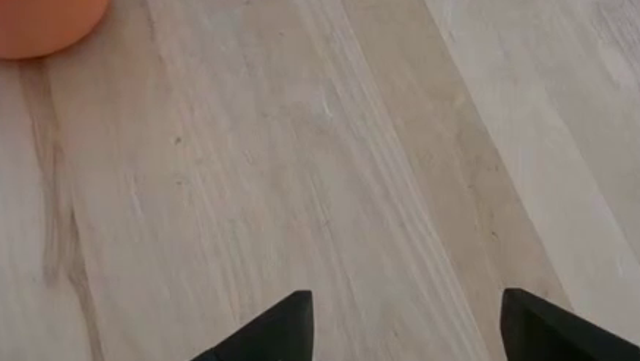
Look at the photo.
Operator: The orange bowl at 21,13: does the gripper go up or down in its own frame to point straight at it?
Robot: up
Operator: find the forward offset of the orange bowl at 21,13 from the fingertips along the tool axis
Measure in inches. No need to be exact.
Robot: ~3 in
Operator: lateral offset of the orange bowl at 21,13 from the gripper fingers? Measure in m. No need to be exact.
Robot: left 0.13 m
